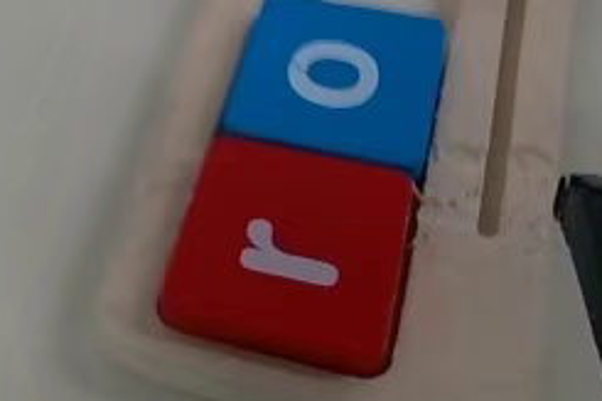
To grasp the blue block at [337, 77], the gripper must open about 0.03 m.
